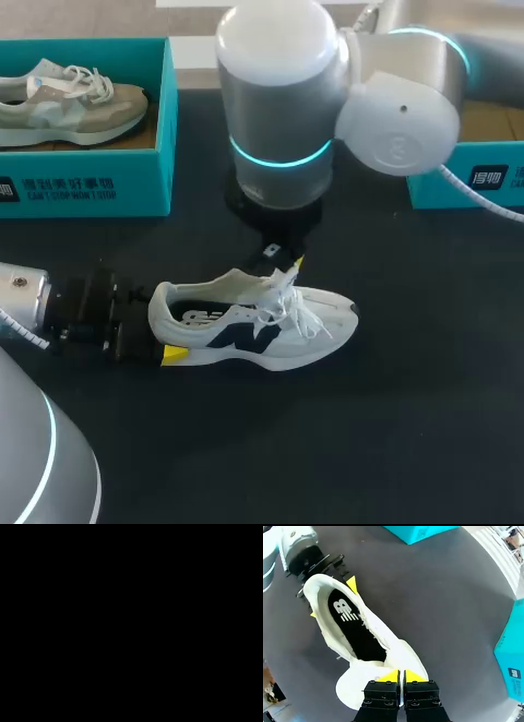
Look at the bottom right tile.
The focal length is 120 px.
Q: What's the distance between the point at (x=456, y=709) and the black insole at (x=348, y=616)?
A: Roughly 38 cm
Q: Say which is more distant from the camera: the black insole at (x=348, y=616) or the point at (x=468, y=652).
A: The point at (x=468, y=652)
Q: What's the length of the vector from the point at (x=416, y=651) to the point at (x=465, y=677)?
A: Roughly 17 cm
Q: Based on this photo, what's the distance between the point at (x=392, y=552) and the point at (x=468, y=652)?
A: Roughly 33 cm
